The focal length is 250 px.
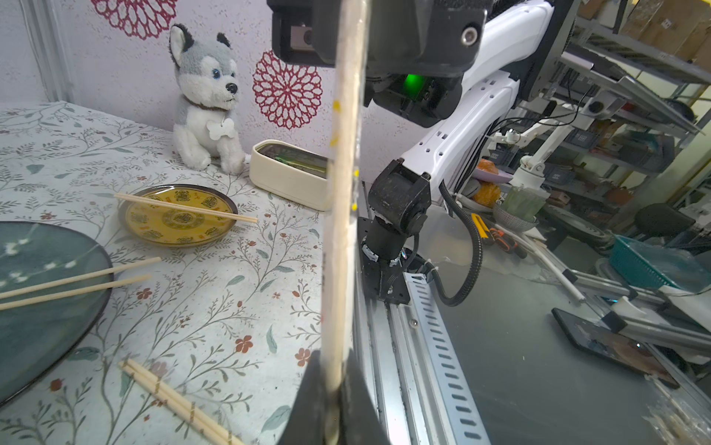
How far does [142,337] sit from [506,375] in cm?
41.3

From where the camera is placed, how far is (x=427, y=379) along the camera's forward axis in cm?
28.0

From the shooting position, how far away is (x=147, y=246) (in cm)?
32.4

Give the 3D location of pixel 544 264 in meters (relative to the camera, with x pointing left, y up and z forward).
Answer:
(-0.499, -0.102, 0.600)

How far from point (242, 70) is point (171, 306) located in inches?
20.74

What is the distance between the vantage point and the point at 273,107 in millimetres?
623

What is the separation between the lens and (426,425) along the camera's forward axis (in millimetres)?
243

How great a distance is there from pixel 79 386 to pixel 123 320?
5.8 cm

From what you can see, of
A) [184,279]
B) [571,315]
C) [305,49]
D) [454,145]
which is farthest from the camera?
[571,315]

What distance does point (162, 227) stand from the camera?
353mm

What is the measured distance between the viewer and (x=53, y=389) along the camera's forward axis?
18.7 cm

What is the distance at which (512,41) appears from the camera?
0.994ft

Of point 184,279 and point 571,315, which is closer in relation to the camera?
point 184,279

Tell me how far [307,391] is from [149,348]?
0.776ft

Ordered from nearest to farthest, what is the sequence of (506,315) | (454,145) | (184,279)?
(184,279), (454,145), (506,315)

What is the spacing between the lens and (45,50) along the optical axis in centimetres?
54.6

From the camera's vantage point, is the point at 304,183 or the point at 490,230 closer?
the point at 304,183

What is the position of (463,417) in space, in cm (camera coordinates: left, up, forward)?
(-13.0, -19.2, 25.7)

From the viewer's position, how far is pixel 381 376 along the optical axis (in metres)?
0.271

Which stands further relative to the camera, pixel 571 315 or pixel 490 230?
pixel 490 230

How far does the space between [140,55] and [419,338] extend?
0.795 metres

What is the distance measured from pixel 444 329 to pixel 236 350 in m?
0.269

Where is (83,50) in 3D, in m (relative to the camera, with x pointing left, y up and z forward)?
(0.590, 0.369, 0.575)
